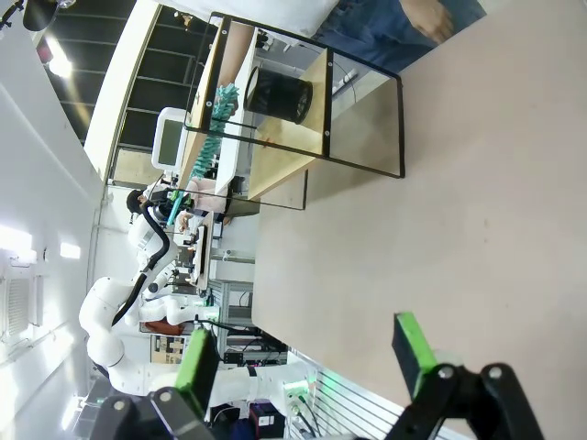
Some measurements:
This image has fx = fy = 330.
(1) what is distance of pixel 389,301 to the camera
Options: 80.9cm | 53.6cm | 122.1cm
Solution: 53.6cm
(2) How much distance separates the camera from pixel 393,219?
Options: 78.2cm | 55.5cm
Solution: 55.5cm
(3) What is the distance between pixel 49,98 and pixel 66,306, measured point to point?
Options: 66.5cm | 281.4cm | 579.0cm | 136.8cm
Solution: 281.4cm
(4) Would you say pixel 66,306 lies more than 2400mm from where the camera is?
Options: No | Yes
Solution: Yes
